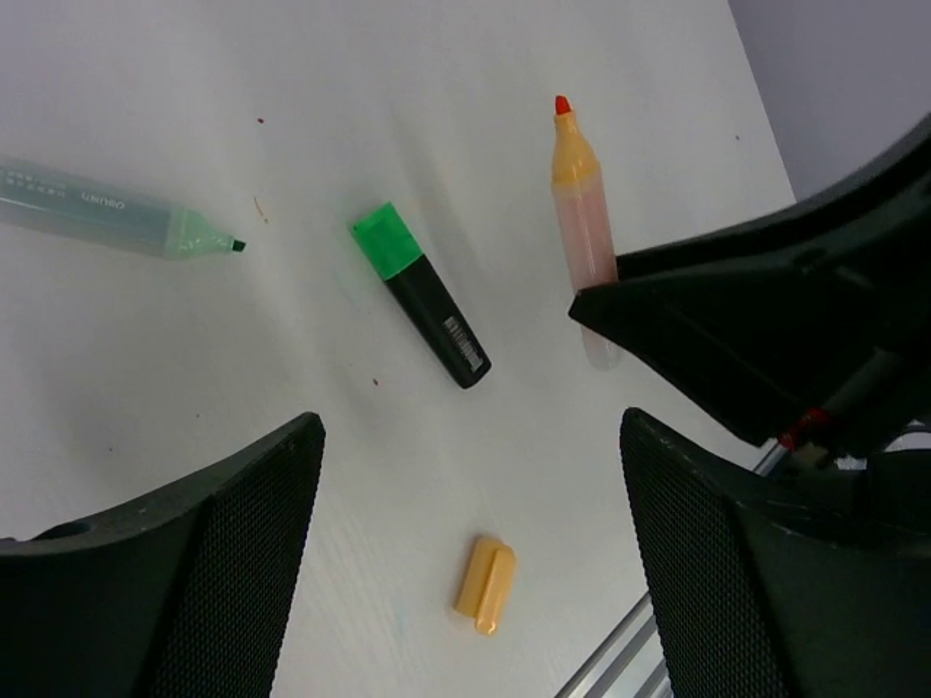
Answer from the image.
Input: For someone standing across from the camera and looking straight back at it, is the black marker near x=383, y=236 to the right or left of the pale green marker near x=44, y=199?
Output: left
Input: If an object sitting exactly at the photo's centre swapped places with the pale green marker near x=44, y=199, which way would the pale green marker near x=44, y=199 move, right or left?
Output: right
